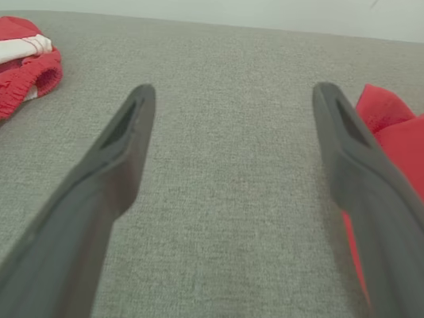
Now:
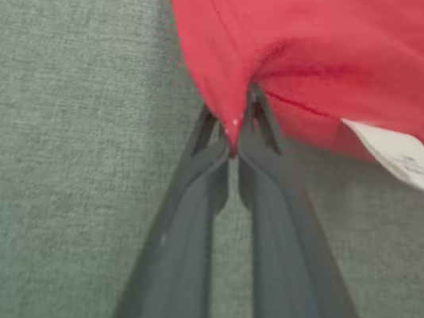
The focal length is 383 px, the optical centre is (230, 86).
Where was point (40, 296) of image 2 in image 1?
out of view
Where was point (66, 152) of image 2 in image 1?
out of view
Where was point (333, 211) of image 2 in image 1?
out of view
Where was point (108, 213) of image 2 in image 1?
out of view
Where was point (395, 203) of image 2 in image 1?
out of view
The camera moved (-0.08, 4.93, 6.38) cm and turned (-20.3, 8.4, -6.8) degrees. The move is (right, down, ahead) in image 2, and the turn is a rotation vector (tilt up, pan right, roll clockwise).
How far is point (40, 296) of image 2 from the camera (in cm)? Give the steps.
In image 1: out of view, so can't triangulate
Depth ≈ 9.5 cm
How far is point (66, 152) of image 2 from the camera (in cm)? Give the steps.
In image 1: out of view, so can't triangulate
Depth ≈ 11.5 cm
